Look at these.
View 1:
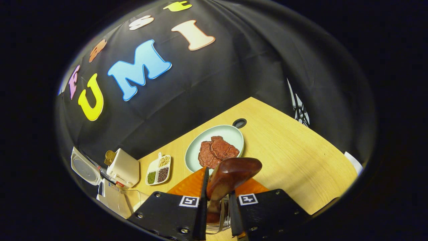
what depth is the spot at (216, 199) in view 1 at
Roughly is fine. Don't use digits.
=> eight centimetres
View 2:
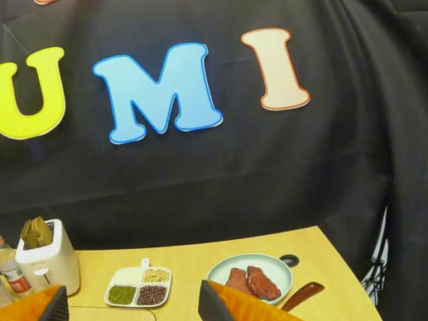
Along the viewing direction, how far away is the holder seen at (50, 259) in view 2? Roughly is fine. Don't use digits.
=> forty-seven centimetres
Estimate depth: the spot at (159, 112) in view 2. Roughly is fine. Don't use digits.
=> seventy-five centimetres
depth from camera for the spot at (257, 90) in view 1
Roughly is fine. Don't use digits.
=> fifty-six centimetres
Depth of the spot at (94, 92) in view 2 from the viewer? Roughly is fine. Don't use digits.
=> seventy centimetres
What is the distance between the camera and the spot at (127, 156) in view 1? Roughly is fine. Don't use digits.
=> forty-one centimetres
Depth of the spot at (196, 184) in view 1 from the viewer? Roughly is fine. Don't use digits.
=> nine centimetres
